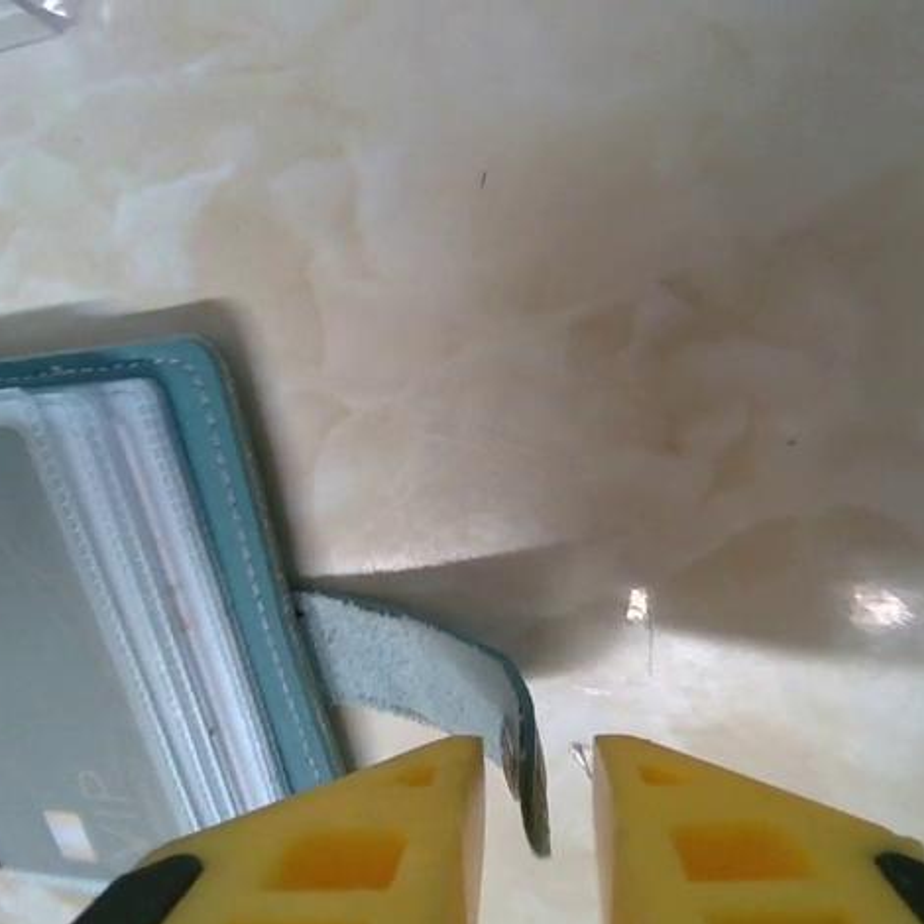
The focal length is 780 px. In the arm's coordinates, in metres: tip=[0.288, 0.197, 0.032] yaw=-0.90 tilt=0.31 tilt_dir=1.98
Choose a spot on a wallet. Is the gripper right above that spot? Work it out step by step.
Wallet: pixel (126, 687)
Going straight down, the gripper lands at: (587, 662)
Error right in the picture ≈ -0.072 m
Error up in the picture ≈ -0.008 m
Picture right, in the arm's axes = (cos(yaw), sin(yaw)) = (cos(-0.90), sin(-0.90)) = (0.622, -0.783)
Picture up, in the arm's axes = (-sin(yaw), cos(yaw)) = (0.783, 0.622)
Move = error right * picture right + error up * picture up = -0.072 * (0.622, -0.783) + (-0.008) * (0.783, 0.622) = (-0.051, 0.051) m
Goal = tip + move = (0.288, 0.197) + (-0.051, 0.051) = (0.237, 0.248) m
Length of the move = sqrt((-0.051)^2 + 0.051^2) = 0.072 m
Lined up (within 0.02 m)? 0.072 >= 0.02, so no
